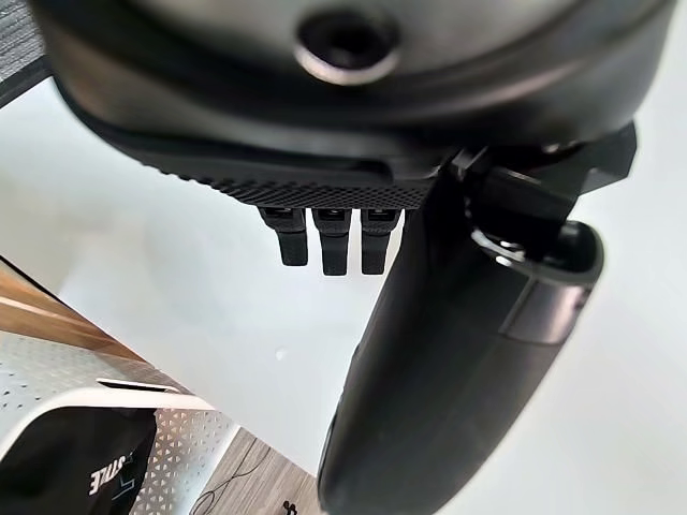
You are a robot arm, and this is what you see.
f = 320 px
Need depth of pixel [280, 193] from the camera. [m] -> 0.075 m.
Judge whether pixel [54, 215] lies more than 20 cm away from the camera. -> Yep.
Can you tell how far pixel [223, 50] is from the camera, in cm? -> 4.4 cm.
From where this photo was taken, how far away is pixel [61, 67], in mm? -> 46 mm.
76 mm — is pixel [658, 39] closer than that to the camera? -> Yep.
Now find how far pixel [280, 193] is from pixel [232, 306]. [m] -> 0.234 m.
